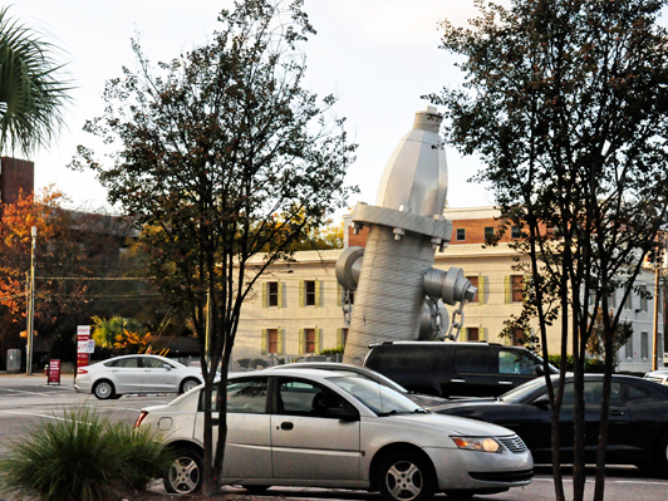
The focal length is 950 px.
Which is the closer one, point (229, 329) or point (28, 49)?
point (28, 49)

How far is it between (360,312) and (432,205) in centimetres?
468

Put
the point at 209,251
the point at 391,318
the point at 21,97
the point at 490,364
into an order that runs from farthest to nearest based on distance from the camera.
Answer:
the point at 391,318
the point at 490,364
the point at 209,251
the point at 21,97

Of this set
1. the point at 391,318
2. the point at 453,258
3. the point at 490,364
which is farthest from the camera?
the point at 453,258

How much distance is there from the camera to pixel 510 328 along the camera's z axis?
7646 millimetres

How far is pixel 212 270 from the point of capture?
1010cm

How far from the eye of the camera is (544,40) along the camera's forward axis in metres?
7.13

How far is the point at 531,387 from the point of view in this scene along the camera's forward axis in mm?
14321

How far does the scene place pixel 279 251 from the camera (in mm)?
10908

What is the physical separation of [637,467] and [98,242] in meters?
64.7

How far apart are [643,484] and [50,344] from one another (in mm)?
62687

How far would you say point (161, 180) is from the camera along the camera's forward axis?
33.4ft

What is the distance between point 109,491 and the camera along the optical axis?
9.04 metres

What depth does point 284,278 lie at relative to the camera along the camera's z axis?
62.5 meters

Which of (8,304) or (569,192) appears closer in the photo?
(569,192)

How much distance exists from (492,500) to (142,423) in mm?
4272

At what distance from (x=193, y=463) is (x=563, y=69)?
6.37 metres

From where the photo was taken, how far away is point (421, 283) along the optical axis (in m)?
34.8

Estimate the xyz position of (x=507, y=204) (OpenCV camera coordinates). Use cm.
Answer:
(140, -37, 761)

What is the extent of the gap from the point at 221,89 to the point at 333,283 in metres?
52.1

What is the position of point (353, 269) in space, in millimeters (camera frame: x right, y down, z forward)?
(756, 731, 36806)

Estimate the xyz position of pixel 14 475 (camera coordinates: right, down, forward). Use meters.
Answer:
(-3.06, 2.15, 9.12)
